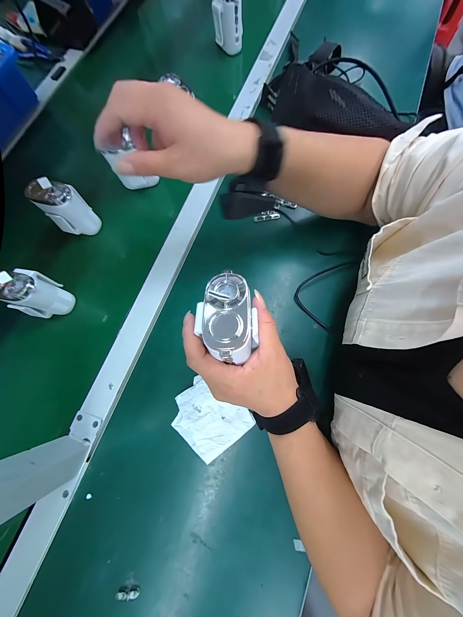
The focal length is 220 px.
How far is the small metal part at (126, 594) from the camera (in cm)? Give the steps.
Endpoints: (115, 595), (140, 591)
Physical span: about 2.8 cm
Span in pixels = sqrt((140 - 115)^2 + (595 - 591)^2) = 25 px
Depth = focal length * physical span / span in pixels = 220 * 2.8 / 25 = 24.6 cm
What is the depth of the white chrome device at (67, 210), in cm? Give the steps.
Endpoints: (35, 179), (95, 235)
Physical span: about 12.9 cm
Span in pixels = sqrt((95 - 35)^2 + (235 - 179)^2) = 82 px
Depth = focal length * physical span / span in pixels = 220 * 12.9 / 82 = 34.6 cm
